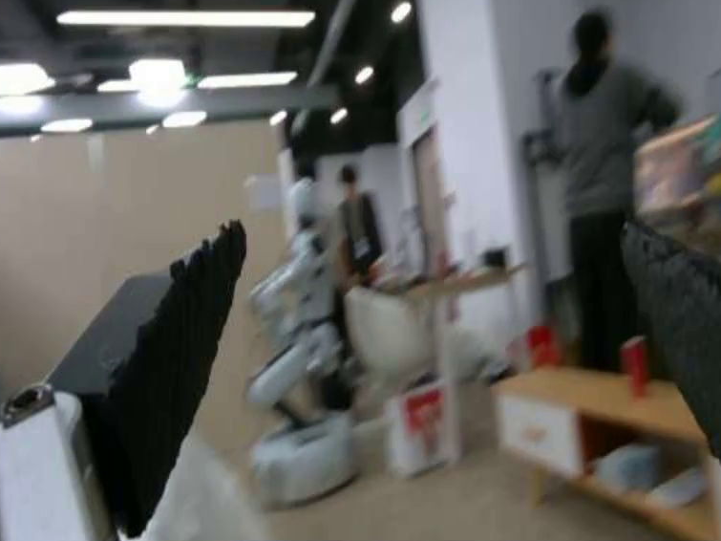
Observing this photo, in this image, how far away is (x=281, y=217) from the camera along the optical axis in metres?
3.603

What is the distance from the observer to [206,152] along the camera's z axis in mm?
3542

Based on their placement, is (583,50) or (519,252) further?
(519,252)

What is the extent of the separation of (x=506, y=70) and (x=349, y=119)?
3901mm

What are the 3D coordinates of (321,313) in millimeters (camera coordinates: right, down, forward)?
(-203, 167, 2516)

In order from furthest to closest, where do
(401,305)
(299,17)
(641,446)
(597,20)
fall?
1. (299,17)
2. (401,305)
3. (597,20)
4. (641,446)

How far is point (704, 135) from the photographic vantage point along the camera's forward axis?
2.245 meters

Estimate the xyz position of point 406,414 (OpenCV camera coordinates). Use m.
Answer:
(0.225, 0.512, 2.240)

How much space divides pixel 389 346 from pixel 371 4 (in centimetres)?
436.3

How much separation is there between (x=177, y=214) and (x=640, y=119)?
2.989 metres

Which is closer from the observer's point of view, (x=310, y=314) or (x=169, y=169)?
(x=310, y=314)

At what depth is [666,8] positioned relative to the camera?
403.9 cm

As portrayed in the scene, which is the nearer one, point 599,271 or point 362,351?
point 599,271

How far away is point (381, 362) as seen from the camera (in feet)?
8.969

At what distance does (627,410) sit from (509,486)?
0.751 m

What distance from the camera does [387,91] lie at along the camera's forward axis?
7.476 metres

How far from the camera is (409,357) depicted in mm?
2645

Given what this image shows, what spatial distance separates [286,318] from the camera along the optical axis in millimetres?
2347

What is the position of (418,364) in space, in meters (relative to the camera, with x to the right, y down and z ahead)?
(0.339, 0.397, 2.657)

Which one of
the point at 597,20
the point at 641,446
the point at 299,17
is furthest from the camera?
the point at 299,17

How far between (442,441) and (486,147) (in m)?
2.170

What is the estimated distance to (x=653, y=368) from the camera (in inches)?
59.82

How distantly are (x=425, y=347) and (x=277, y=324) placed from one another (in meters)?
0.828
